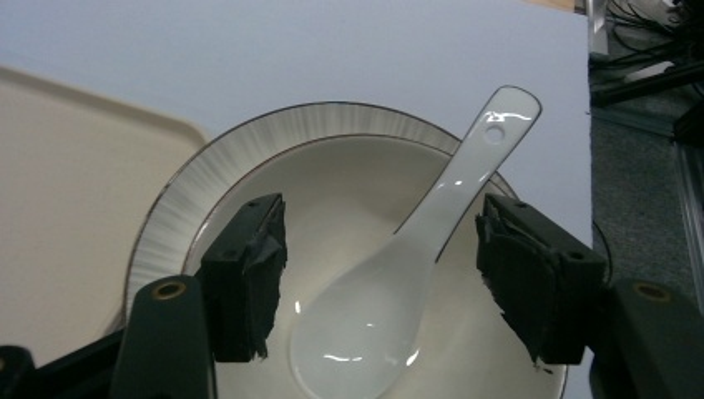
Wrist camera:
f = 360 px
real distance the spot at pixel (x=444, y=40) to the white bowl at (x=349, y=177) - 7.8 inches
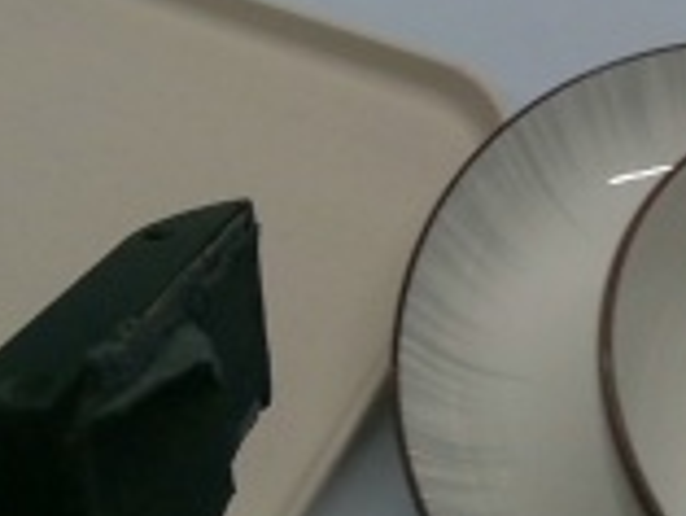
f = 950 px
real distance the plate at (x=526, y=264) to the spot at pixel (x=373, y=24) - 4.4 inches
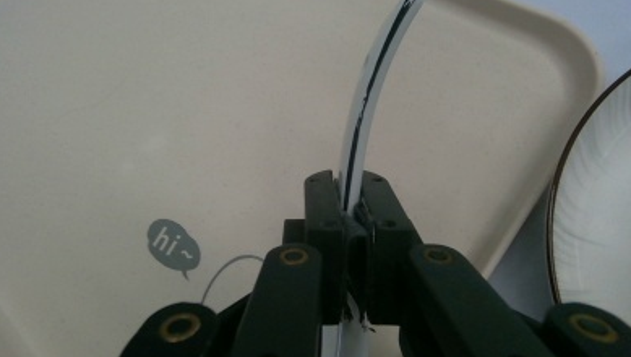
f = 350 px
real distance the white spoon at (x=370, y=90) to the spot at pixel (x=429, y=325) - 2.3 inches
